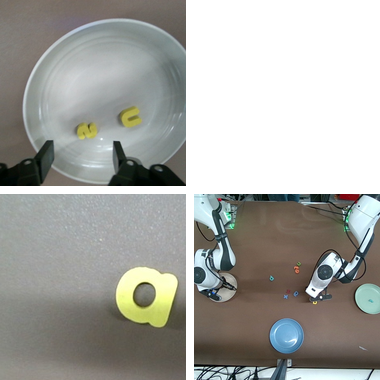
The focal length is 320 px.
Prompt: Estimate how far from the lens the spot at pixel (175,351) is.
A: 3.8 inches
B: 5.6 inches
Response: B: 5.6 inches

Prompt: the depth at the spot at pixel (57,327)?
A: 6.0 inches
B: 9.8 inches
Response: A: 6.0 inches

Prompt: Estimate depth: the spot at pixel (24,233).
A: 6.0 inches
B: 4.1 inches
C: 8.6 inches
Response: A: 6.0 inches

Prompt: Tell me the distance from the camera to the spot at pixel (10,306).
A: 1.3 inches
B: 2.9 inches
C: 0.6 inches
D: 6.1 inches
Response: D: 6.1 inches

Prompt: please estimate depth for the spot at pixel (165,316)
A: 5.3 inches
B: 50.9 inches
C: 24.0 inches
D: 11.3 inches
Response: A: 5.3 inches

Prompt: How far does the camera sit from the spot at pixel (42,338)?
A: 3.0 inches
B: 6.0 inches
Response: B: 6.0 inches

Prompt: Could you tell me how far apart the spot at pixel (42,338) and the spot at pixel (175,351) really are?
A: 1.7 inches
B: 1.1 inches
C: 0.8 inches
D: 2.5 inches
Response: D: 2.5 inches

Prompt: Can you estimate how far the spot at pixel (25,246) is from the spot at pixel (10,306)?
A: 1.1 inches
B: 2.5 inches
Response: A: 1.1 inches

